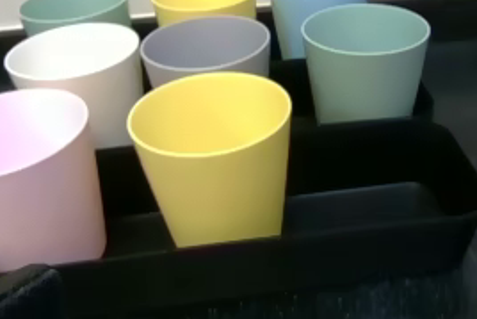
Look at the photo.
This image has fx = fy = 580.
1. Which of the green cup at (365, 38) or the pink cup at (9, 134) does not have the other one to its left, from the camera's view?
the pink cup
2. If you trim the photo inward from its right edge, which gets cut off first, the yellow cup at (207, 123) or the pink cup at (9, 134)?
the yellow cup
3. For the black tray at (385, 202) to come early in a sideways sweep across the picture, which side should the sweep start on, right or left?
right
